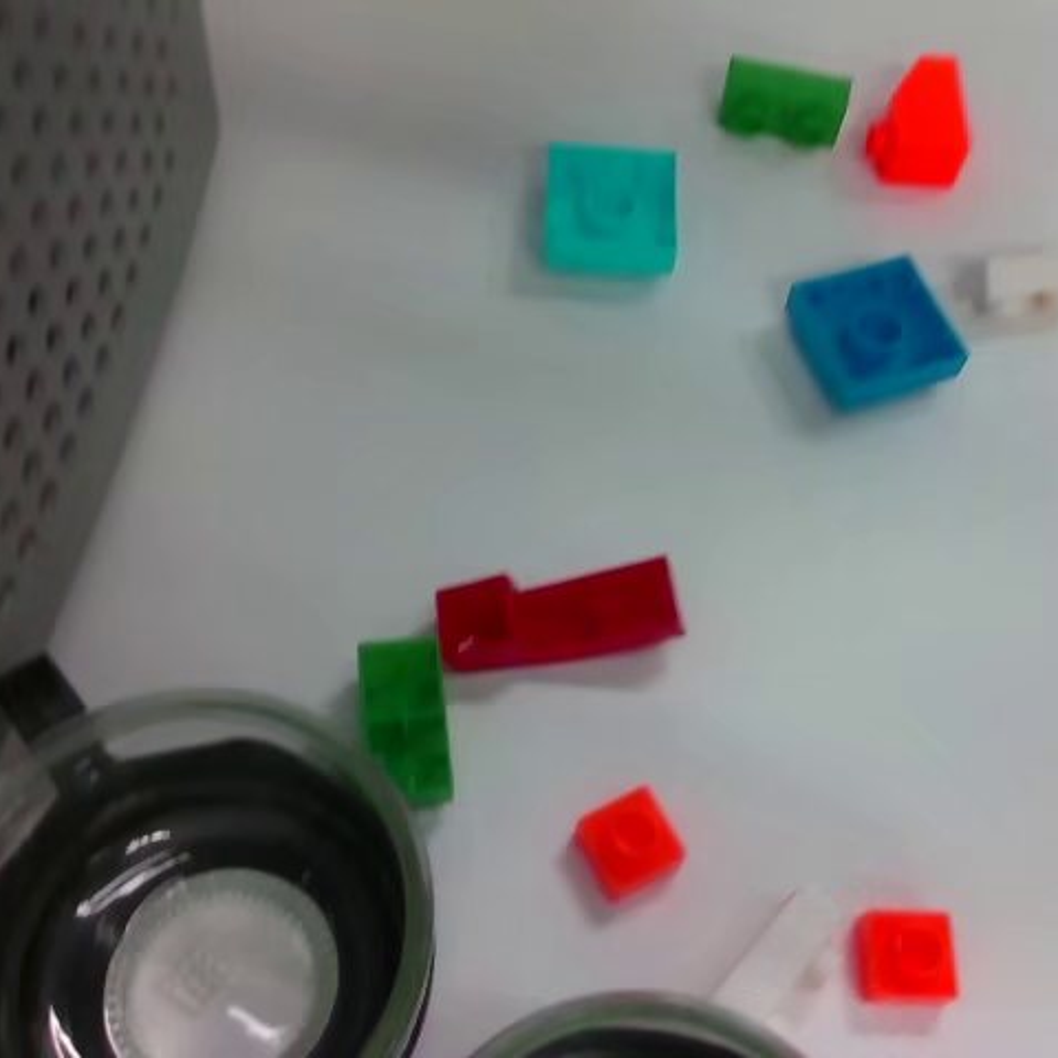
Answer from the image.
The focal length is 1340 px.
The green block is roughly 1.6 cm across.
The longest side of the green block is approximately 3.2 cm.
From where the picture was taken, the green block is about 25.6 cm away.
